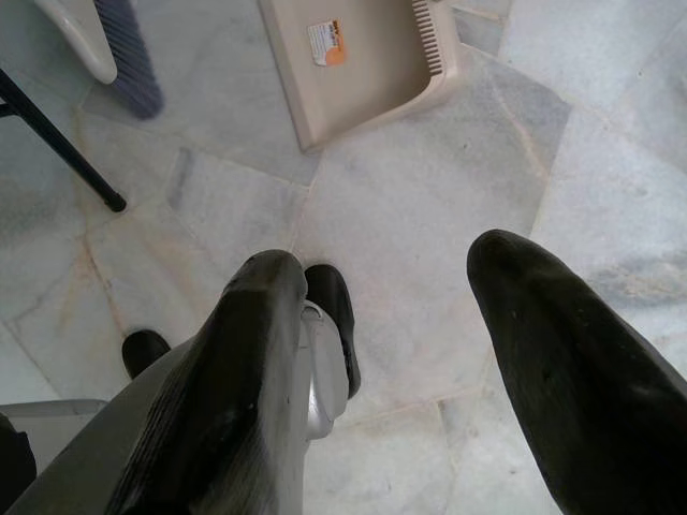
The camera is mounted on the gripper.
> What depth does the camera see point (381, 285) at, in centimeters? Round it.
roughly 63 cm
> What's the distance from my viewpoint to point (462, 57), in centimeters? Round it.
roughly 61 cm
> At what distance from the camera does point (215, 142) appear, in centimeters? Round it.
roughly 63 cm
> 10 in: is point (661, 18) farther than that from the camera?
yes
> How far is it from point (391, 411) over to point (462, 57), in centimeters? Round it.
roughly 52 cm
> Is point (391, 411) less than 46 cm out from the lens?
no
